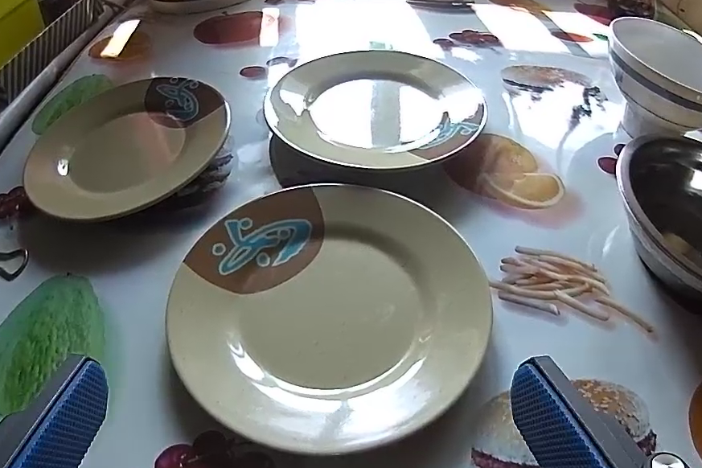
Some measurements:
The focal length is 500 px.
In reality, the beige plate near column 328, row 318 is 15 centimeters wide.
